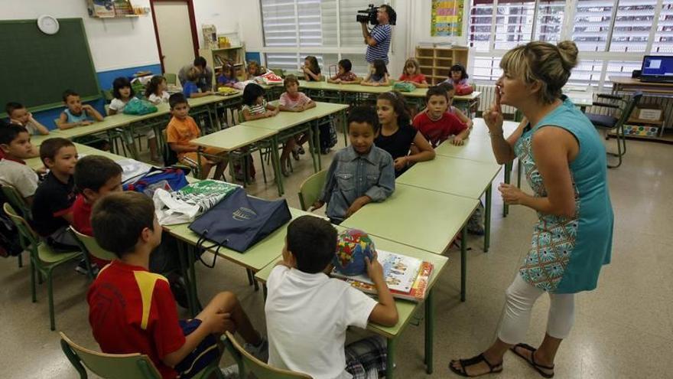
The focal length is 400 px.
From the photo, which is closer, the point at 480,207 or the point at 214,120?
the point at 480,207

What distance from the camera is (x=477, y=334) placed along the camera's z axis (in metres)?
2.27

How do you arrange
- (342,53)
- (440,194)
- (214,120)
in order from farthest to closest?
(342,53) > (214,120) > (440,194)

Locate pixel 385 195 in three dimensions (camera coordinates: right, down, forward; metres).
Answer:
(0.28, 0.04, 2.29)

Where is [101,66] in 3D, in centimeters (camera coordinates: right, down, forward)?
(-406, -212, 683)

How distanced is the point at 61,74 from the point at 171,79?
1.71 metres

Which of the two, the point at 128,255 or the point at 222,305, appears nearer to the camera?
the point at 128,255

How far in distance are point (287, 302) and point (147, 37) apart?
7.70 meters

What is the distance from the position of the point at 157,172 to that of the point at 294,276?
1657mm

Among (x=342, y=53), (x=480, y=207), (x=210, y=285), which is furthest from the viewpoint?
(x=342, y=53)

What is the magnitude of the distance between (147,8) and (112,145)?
399cm

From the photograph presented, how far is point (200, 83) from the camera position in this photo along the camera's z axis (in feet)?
21.5

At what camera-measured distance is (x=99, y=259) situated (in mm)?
2311

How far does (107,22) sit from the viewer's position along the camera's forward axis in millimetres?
6797

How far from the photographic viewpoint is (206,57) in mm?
8445

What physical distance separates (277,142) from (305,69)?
3.12 metres

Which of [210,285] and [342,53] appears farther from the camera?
[342,53]

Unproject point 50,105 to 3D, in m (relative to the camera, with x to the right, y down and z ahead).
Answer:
(-4.51, -1.32, 6.23)

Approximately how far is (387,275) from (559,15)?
6394 millimetres

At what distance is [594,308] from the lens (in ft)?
8.01

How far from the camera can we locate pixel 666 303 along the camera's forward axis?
2.46 meters

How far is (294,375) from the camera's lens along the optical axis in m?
1.20

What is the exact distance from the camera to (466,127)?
3.46 m
